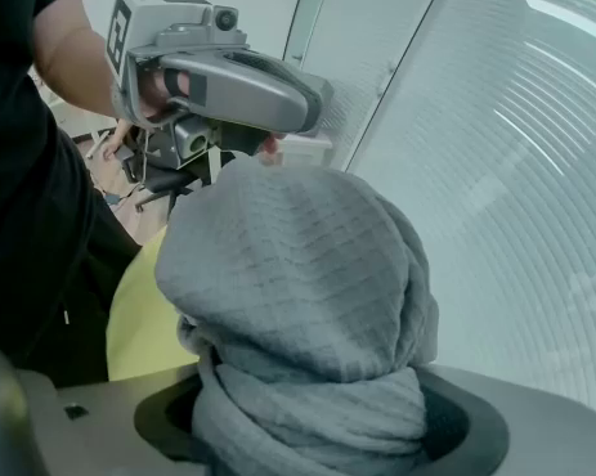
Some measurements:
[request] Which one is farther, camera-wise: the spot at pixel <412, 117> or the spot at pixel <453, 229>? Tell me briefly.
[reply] The spot at pixel <412, 117> is deeper.
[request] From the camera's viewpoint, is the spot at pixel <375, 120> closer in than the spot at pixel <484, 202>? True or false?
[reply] False.
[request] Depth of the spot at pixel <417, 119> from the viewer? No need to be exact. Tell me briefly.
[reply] The camera is 19 in from the spot at pixel <417, 119>.
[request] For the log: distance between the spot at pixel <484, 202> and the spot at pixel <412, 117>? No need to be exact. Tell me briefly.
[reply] Just about 13 in.
